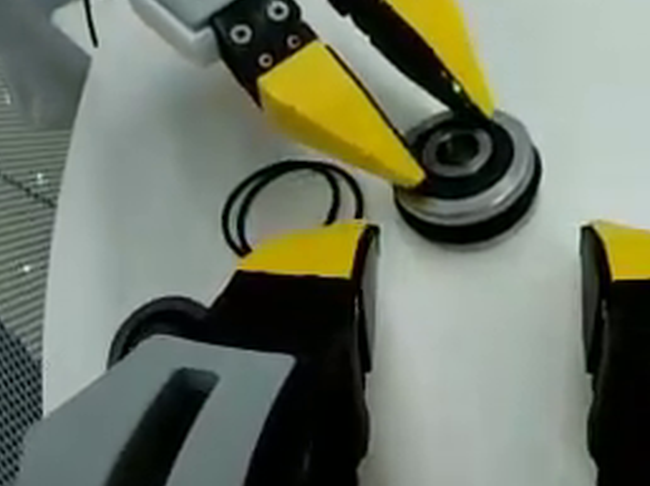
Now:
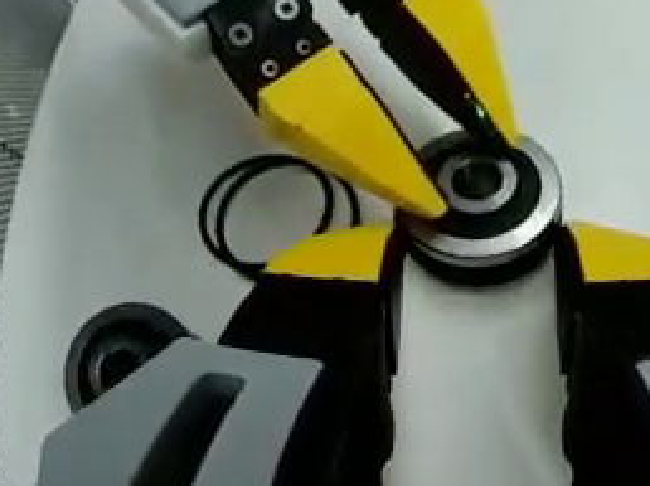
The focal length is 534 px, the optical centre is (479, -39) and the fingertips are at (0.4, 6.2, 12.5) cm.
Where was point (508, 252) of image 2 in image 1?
[486, 209]
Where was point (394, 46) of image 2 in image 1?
[381, 40]
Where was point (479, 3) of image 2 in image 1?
out of view
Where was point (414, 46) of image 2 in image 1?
[395, 36]
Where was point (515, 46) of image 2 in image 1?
[492, 37]
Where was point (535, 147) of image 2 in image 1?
[510, 120]
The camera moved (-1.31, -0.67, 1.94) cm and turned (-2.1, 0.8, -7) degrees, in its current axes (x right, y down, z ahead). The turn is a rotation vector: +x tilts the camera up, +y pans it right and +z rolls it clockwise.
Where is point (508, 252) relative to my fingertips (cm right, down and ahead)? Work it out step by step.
Same point in image 1: (486, 209)
Lens distortion: too large to triangulate
Estimated depth: about 10.9 cm
Right of the camera: about 0.7 cm
Down from the camera: about 6.6 cm
Offset = (right, down, depth) - fingertips = (0.7, 6.6, 10.9) - (0.4, 6.2, 12.5) = (0.3, 0.4, -1.6) cm
Would the fingertips close on that exact spot? yes
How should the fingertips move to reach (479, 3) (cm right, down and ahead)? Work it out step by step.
Same point in image 1: out of view, so can't triangulate
Estimated depth: about 13.5 cm
Right of the camera = (x - centre x) * depth / focal length = (479 - 479) * 13.5 / 534 = 0.0 cm
Down from the camera = (y - centre y) * depth / focal length = (3 - (-39)) * 13.5 / 534 = 1.1 cm
Offset = (right, down, depth) - fingertips = (0.0, 1.1, 13.5) - (0.4, 6.2, 12.5) = (-0.4, -5.1, 1.0) cm
Would the fingertips close on that exact spot? no
